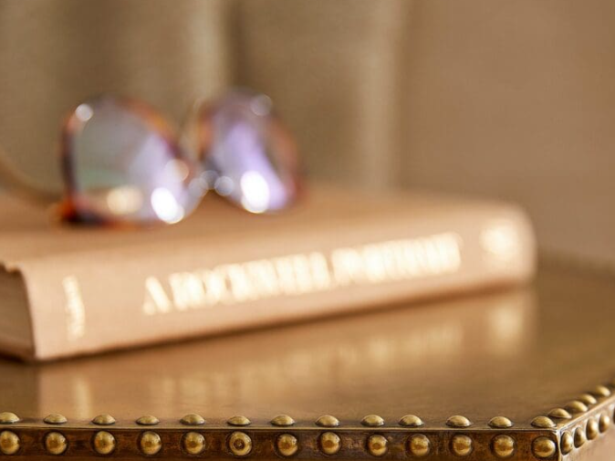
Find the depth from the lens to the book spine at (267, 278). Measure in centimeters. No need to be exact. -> About 83 centimeters.
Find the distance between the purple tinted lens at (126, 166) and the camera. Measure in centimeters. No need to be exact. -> About 86 centimeters.
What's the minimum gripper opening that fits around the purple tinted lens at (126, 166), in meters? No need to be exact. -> About 0.06 meters.
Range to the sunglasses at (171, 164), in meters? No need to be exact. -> About 0.88 meters.
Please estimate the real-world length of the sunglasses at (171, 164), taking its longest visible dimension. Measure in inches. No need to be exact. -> About 5 inches.
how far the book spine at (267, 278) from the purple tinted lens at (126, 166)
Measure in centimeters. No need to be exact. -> About 10 centimeters.
